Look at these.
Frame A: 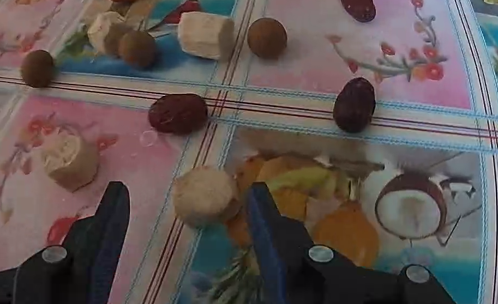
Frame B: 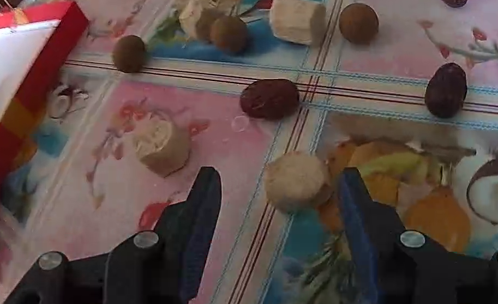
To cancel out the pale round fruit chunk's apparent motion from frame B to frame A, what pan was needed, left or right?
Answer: left
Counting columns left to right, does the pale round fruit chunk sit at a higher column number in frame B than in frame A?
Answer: yes
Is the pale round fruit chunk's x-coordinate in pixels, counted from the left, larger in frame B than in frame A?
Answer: yes
